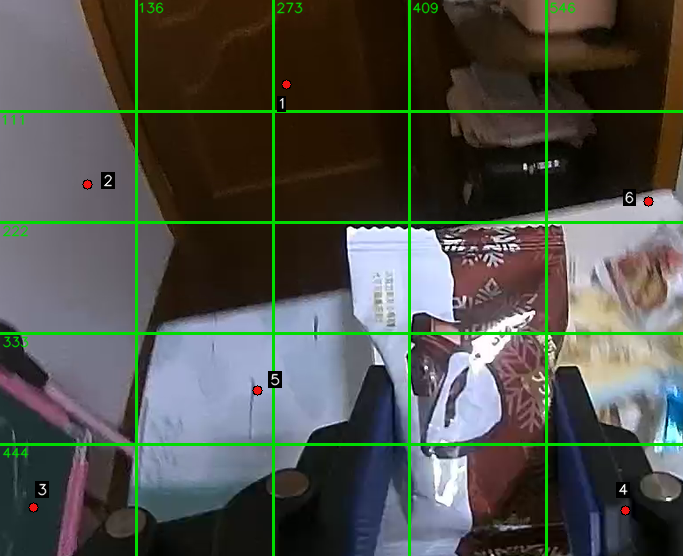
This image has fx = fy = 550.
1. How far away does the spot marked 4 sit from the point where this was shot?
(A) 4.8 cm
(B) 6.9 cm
B
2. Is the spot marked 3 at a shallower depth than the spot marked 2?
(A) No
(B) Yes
B
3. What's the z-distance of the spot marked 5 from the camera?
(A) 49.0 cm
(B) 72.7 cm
A
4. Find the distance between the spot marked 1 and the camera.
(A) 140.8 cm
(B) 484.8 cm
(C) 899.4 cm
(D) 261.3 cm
A
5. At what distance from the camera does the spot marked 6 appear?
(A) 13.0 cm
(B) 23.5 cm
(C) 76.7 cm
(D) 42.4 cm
D
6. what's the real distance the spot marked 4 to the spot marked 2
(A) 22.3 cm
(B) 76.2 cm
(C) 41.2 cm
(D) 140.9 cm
D
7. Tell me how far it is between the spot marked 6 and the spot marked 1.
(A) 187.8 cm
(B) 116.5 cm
B
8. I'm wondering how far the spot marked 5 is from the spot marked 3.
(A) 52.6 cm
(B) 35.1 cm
B
